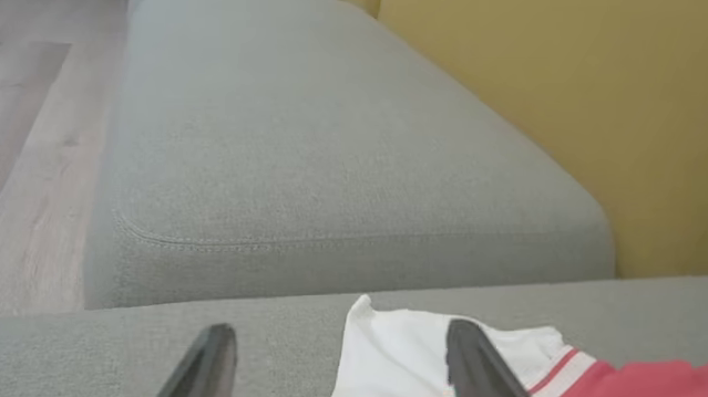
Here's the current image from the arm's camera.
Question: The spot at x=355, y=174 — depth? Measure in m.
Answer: Depth: 0.562 m.

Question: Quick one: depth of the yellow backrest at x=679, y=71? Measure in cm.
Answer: 61.0 cm from the camera.

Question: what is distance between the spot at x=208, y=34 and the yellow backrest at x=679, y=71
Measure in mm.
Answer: Roughly 689 mm.

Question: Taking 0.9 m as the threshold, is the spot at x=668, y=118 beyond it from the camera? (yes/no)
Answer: No

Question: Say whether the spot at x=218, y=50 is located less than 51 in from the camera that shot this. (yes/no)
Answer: Yes

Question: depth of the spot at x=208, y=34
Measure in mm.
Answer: I'd say 944 mm.

